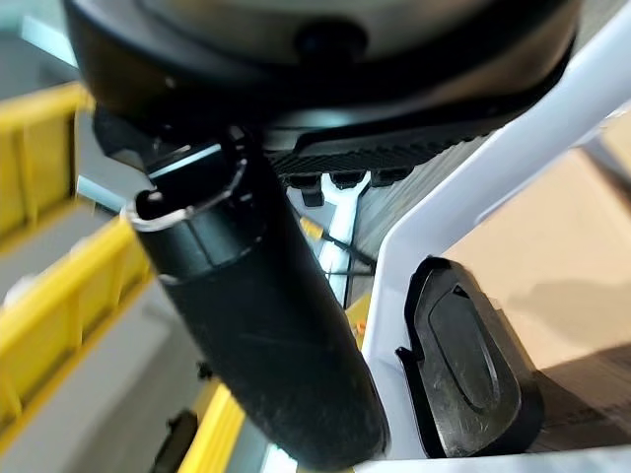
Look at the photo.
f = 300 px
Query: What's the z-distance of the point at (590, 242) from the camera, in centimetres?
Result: 29 centimeters
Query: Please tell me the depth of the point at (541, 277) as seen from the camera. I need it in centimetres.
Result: 31 centimeters
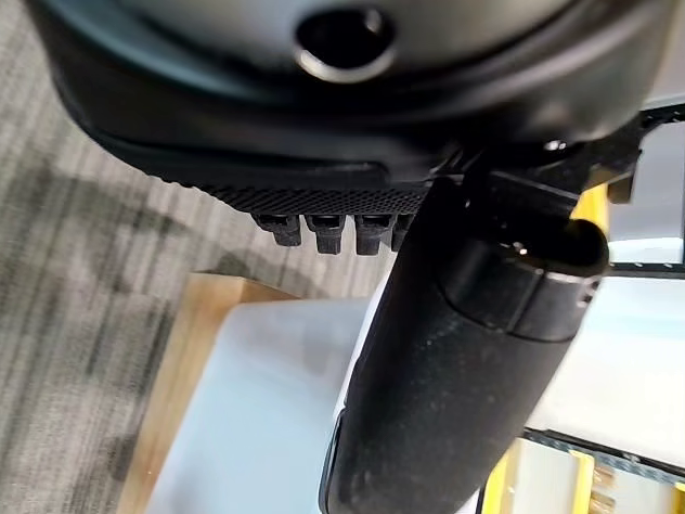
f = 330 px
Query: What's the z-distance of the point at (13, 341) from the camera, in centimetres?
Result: 45 centimeters
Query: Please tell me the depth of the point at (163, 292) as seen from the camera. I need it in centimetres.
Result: 59 centimeters
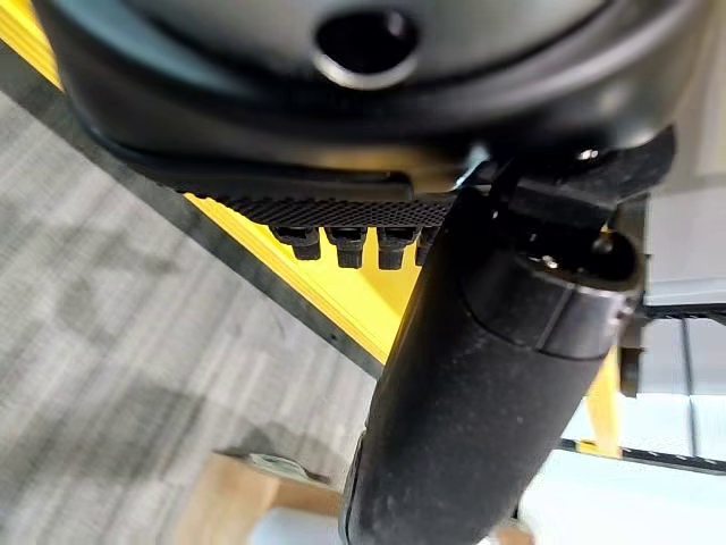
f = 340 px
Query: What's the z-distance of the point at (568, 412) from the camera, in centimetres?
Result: 7 centimeters
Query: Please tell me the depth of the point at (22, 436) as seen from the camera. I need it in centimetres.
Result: 42 centimeters
